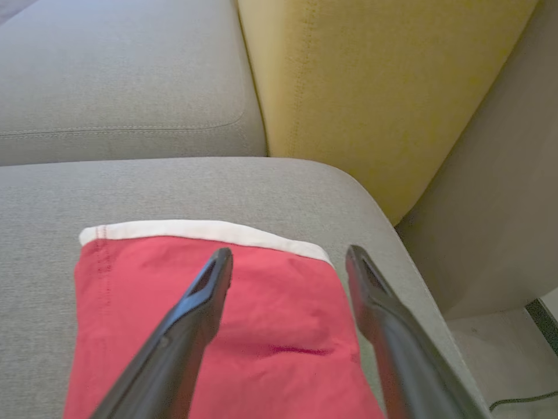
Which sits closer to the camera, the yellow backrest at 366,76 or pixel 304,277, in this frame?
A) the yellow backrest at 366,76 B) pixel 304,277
B)

